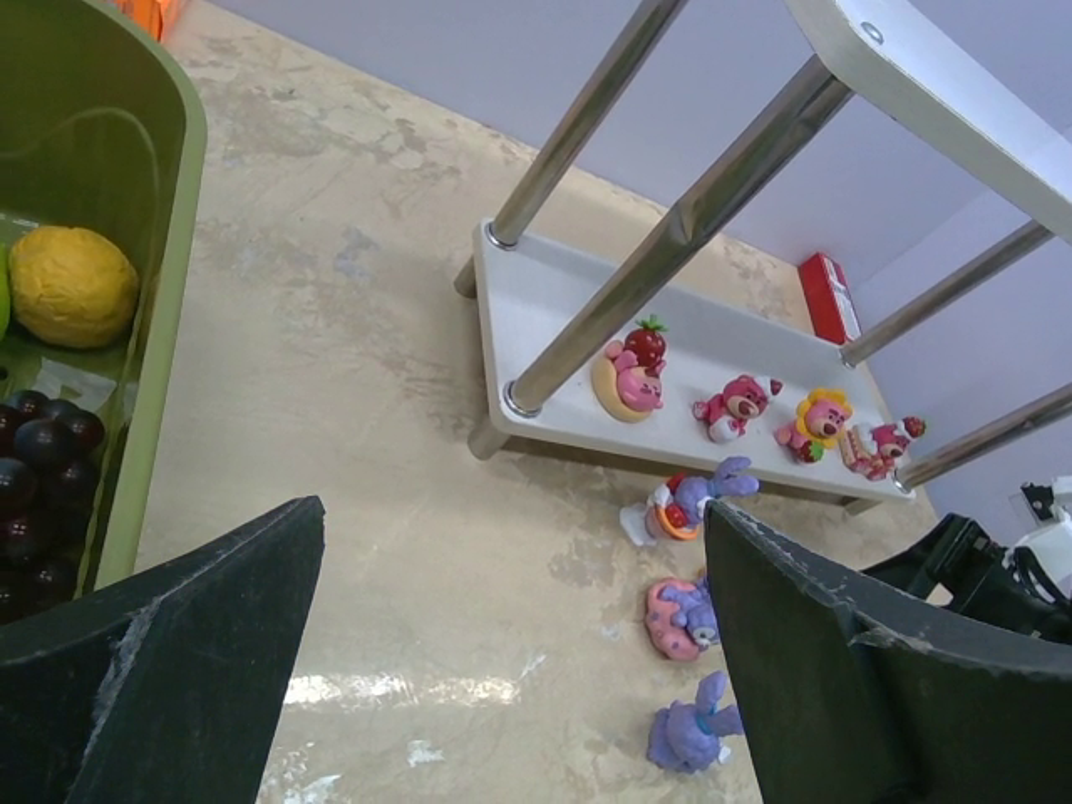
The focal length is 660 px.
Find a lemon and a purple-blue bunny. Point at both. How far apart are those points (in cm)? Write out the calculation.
Lemon: at (72, 277), depth ≈ 31.6 cm
Purple-blue bunny: at (687, 736), depth ≈ 40.8 cm
Difference in the image plane ≈ 41.9 cm
Depth difference = 40.8 - 31.6 = 9.2 cm
Distance = √(difference in the image plane² + depth difference²) = √(41.9² + 9.2²) = 42.9 cm
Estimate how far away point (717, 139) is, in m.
0.792
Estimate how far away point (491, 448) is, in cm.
48.2
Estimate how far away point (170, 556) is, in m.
0.345
